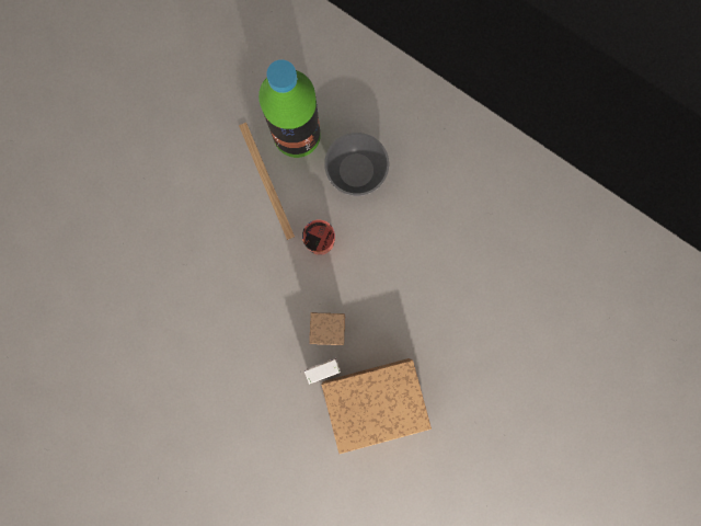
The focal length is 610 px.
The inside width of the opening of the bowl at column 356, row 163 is 0.08 m.
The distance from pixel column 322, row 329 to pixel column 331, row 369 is 0.10 m.
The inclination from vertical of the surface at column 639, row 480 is 90°.
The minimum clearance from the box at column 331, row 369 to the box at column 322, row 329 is 0.02 m.
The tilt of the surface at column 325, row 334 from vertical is 90°.
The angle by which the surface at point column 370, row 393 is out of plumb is 90°.
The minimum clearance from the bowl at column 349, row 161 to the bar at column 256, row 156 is 0.07 m.
